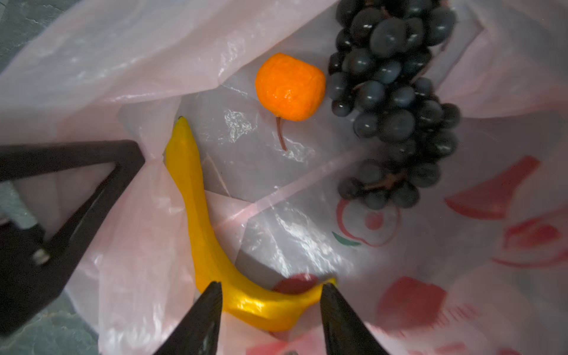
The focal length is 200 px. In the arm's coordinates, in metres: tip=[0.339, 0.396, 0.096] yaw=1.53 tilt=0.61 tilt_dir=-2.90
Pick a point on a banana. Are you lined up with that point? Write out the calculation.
Banana: pixel (197, 197)
Where the gripper would land if lowered straight down: (286, 250)
Offset right in the picture ≈ -0.073 m
Offset up in the picture ≈ 0.043 m
Picture right, in the arm's axes = (cos(yaw), sin(yaw)) = (cos(1.53), sin(1.53)) = (0.041, 0.999)
Picture up, in the arm's axes = (-sin(yaw), cos(yaw)) = (-0.999, 0.041)
Move = offset right · picture right + offset up · picture up = -0.073 · (0.041, 0.999) + 0.043 · (-0.999, 0.041) = (-0.046, -0.071) m
Target = tip + move = (0.339, 0.396) + (-0.046, -0.071) = (0.293, 0.325) m
Length of the move = √((-0.046)² + (-0.071)²) = 0.085 m
Lined up (within 0.02 m)? 0.085 ≥ 0.02, so no
